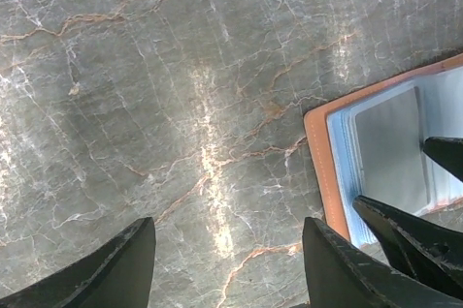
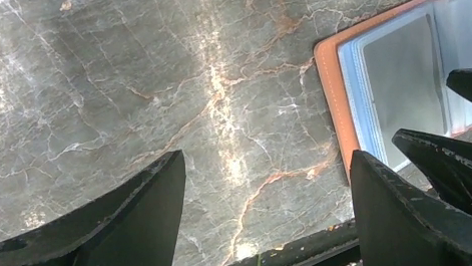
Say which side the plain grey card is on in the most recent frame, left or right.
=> right
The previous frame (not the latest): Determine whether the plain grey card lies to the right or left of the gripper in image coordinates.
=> right
